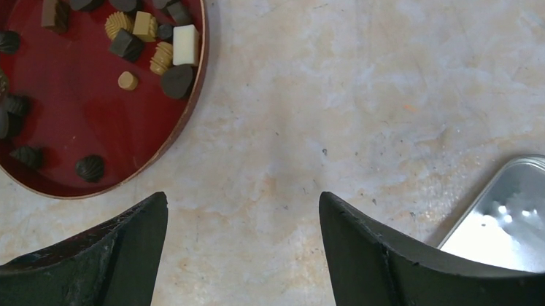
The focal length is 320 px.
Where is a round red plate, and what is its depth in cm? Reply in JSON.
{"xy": [89, 118], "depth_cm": 33.9}
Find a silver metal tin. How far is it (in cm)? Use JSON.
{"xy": [503, 234], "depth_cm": 22.6}
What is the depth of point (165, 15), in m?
0.313
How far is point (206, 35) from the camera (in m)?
0.286
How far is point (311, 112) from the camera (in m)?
0.274
